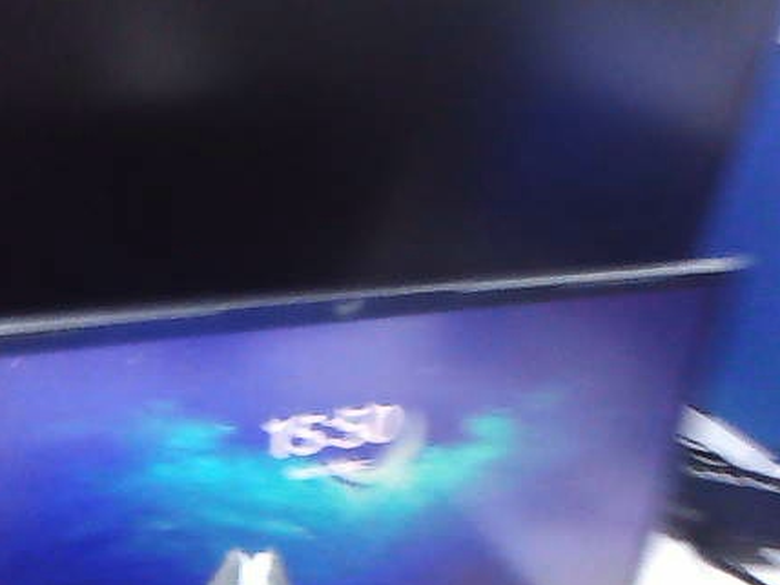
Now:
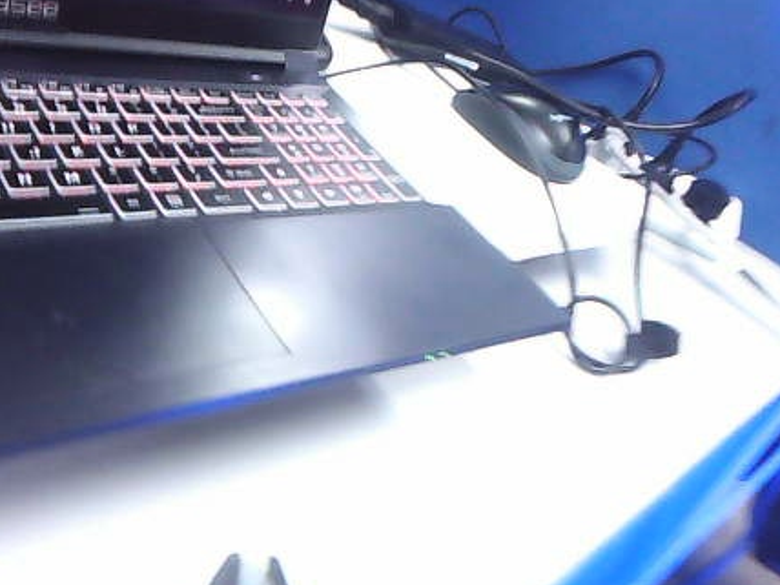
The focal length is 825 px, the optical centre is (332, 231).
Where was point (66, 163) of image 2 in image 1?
out of view
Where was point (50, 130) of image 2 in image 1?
out of view
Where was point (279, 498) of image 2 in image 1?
out of view
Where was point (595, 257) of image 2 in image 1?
out of view
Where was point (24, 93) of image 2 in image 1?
out of view
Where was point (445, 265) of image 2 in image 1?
out of view
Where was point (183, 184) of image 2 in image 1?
out of view
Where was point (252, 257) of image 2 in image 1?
out of view
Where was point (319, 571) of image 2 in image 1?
out of view
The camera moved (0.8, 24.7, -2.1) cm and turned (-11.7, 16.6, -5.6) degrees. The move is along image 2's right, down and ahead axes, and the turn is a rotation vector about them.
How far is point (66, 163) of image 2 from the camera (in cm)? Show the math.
Match in image 1: out of view, so can't triangulate
Estimated depth ≈ 34.1 cm
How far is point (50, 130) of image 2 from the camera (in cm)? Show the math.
Match in image 1: out of view, so can't triangulate
Estimated depth ≈ 35.6 cm
